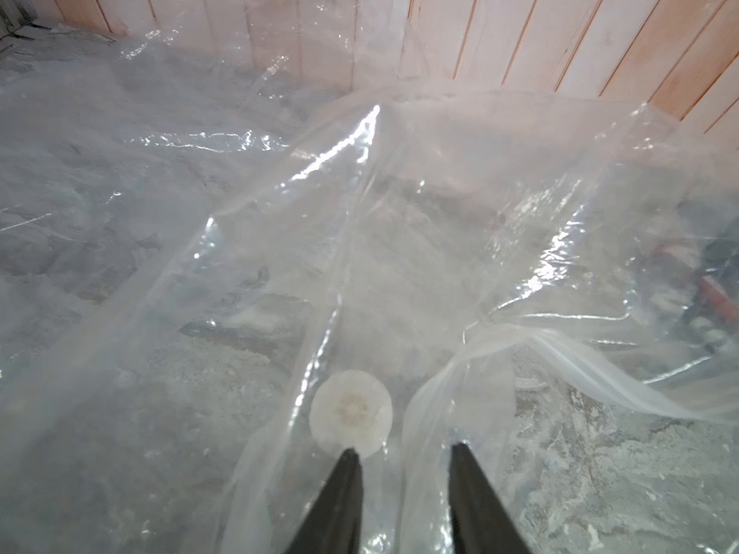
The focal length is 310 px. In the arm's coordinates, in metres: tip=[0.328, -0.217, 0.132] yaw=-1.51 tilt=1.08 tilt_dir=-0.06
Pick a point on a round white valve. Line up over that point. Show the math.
Round white valve: at (350, 410)
Where the gripper would land: (365, 481)
Error right in the image ≈ -0.013 m
Error up in the image ≈ 0.039 m
Image right, in the arm's axes = (cos(yaw), sin(yaw)) = (cos(-1.51), sin(-1.51)) = (0.061, -0.998)
Image up, in the arm's axes = (-sin(yaw), cos(yaw)) = (0.998, 0.061)
Move = error right × image right + error up × image up = -0.013 × (0.061, -0.998) + 0.039 × (0.998, 0.061) = (0.038, 0.015) m
New position = tip + move = (0.328, -0.217) + (0.038, 0.015) = (0.366, -0.202) m
Length of the move = √(0.038² + 0.015²) = 0.041 m
Lined up to begin with (within 0.02 m)? 0.041 ≥ 0.02, so no
